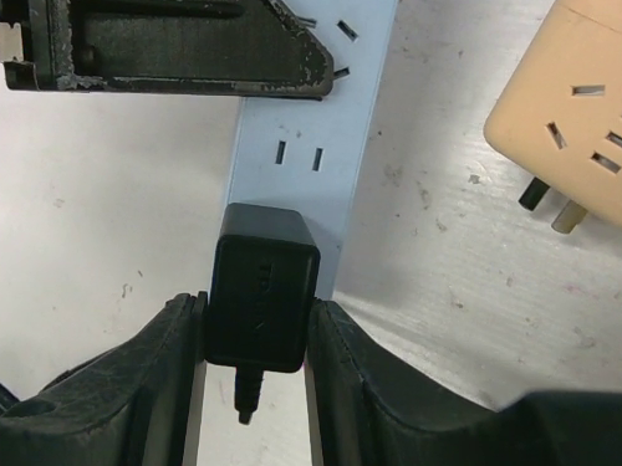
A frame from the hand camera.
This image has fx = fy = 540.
> Based on this photo, what's the distance between the point at (92, 445) and the point at (205, 229)? I need it in cm.
23.0
> Estimate the true distance between the point at (227, 305) and the point at (229, 52). I need it in cm.
7.5
> Do you think the point at (229, 52) or the point at (92, 445) is closer to the camera?
point at (92, 445)
